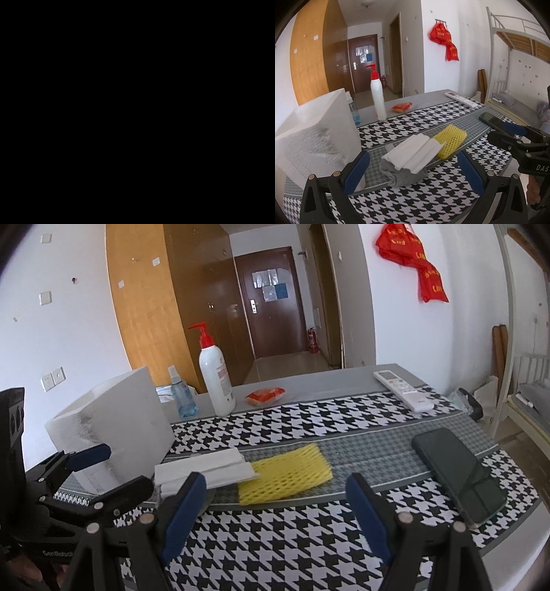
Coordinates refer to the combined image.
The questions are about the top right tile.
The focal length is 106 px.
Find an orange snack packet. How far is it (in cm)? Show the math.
Position in the image: (402, 107)
Opposite edges: (391, 109), (411, 106)
Size in the image = sqrt((411 - 391)^2 + (109 - 106)^2) = 20 px
Physical size ≈ 7.8 cm
Distance from the camera = focal length * physical size / size in the image = 106 * 7.8 / 20 = 41.3 cm
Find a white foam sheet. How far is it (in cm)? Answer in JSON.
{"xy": [414, 153], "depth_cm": 18.6}
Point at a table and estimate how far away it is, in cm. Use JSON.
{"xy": [426, 98], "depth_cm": 51.0}
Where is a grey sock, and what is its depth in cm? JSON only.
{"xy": [402, 174], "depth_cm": 16.6}
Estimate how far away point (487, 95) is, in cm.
113.2
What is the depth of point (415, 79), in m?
1.529
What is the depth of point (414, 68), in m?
1.446
